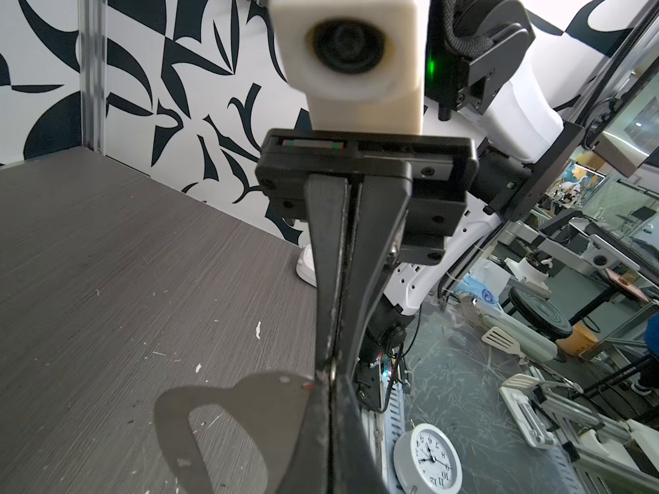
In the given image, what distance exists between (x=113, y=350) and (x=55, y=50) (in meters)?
0.603

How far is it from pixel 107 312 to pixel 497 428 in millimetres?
702

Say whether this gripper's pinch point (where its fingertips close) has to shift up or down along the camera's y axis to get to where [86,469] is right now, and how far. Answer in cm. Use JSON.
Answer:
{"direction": "down", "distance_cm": 16.1}

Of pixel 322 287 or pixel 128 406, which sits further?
pixel 128 406

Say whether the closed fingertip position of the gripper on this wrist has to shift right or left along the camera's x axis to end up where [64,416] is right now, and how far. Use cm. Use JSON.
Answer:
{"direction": "left", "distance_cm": 28.8}

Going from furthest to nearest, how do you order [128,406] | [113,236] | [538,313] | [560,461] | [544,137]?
[538,313] → [560,461] → [113,236] → [128,406] → [544,137]

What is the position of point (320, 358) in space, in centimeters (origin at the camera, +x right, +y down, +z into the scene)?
(-0.3, 3.8, 10.3)

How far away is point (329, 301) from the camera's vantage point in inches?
4.20

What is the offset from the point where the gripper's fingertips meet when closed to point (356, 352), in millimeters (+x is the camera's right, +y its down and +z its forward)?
(11, -10, 10)

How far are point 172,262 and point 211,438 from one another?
0.993 feet

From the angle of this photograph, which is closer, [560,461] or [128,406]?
[128,406]

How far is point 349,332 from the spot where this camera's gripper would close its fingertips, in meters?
0.021

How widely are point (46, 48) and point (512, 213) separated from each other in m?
0.893

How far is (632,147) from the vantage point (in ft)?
1.824

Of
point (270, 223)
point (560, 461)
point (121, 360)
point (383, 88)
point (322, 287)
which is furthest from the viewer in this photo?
point (270, 223)

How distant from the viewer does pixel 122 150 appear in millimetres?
728

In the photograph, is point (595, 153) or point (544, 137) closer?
point (544, 137)

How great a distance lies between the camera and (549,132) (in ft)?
0.935

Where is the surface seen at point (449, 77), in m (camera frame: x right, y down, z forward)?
(0.086, -0.113, 0.192)

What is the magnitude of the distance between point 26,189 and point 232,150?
39.2 centimetres

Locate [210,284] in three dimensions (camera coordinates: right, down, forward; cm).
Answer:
(-22.3, 6.5, 52.1)

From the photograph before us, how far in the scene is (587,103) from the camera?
542mm

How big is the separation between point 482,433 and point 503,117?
20.61 inches

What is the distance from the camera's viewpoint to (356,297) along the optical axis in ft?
0.351

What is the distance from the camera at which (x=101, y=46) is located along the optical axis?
605mm

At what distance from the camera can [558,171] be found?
0.326 m

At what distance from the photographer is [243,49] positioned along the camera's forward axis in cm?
59.0
